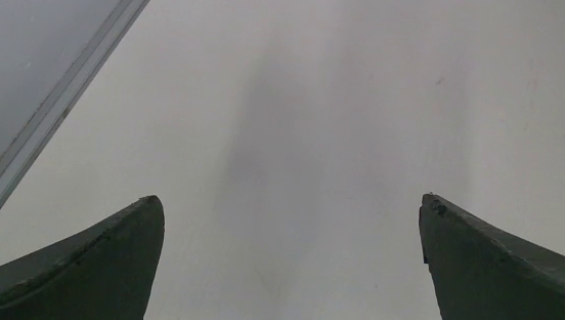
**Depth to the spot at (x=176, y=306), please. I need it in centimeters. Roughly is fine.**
23

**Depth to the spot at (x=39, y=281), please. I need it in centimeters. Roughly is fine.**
8

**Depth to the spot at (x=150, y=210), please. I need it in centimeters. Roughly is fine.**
14

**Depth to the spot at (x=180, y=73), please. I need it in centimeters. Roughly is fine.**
32

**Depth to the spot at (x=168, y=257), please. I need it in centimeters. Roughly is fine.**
25

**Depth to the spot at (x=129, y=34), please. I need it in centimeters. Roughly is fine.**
35

